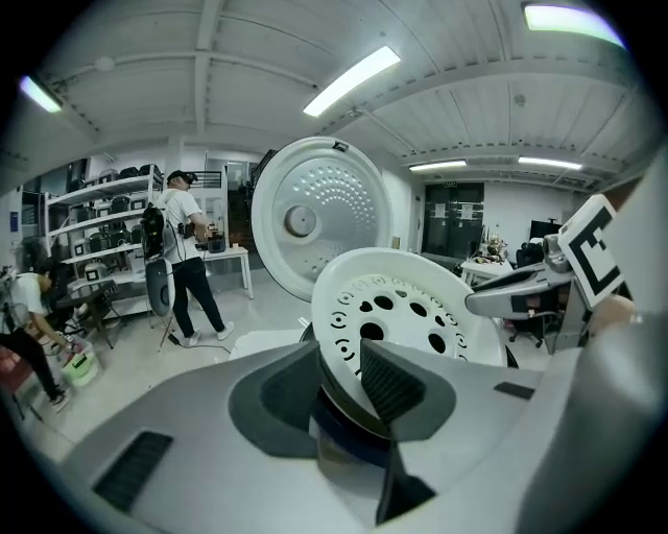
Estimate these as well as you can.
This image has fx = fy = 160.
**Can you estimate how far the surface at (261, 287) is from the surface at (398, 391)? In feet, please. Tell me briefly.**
Roughly 9.7 feet in a straight line.

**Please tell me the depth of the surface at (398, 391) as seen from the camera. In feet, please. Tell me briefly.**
0.2 feet, roughly.

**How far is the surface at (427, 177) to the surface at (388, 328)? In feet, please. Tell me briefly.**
Around 17.4 feet.

